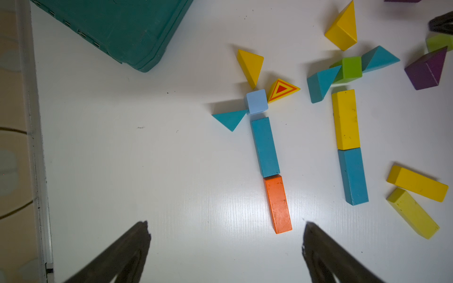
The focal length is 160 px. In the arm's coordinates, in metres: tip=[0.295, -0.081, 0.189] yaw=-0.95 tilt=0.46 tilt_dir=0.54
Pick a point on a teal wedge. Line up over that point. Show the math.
Teal wedge: at (230, 119)
Spot straight below the gripper: (222, 171)
Gap right in the picture ≈ 0.013 m
Gap up in the picture ≈ 0.080 m
Picture right, in the arm's axes = (cos(yaw), sin(yaw)) = (cos(-0.95), sin(-0.95)) = (0.582, -0.813)
Picture up, in the arm's axes = (-sin(yaw), cos(yaw)) = (0.813, 0.582)
Move = gap right · picture right + gap up · picture up = 0.013 · (0.582, -0.813) + 0.080 · (0.813, 0.582) = (0.073, 0.036) m
New position = tip + move = (0.295, -0.081) + (0.073, 0.036) = (0.368, -0.045) m
Distance to move = √(0.073² + 0.036²) = 0.081 m
Lined up before moving (within 0.02 m)? 0.081 ≥ 0.02, so no
